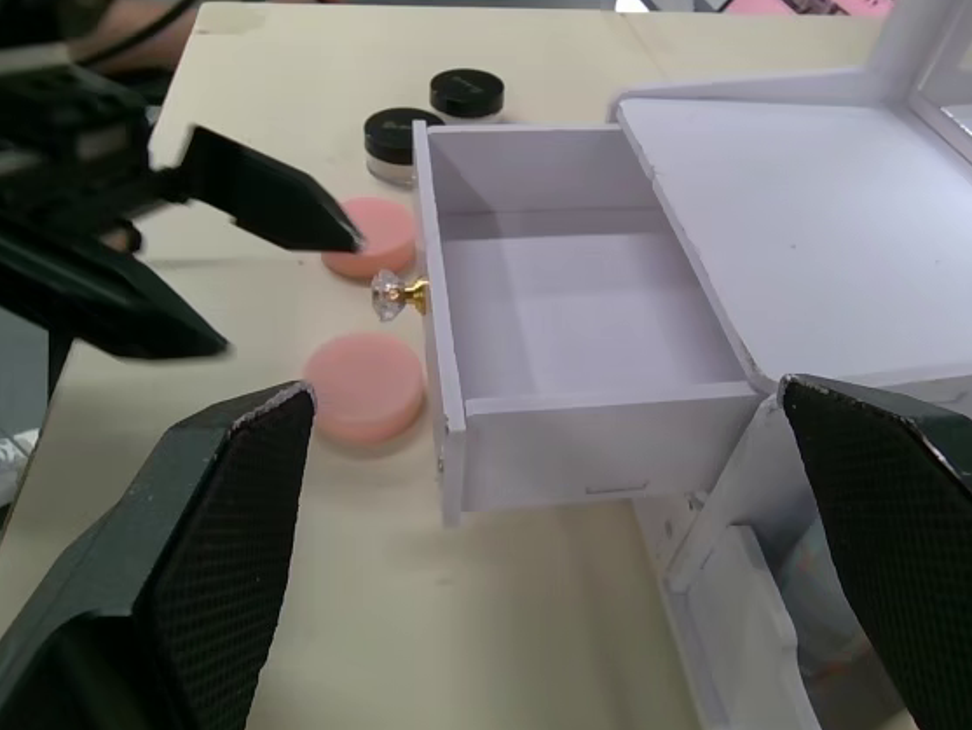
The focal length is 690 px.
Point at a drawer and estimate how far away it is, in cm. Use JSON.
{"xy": [587, 378], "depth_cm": 22.7}
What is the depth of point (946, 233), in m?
0.23
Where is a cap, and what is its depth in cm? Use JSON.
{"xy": [472, 95], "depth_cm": 47.8}
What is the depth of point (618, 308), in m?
0.25
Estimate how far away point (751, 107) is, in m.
0.28
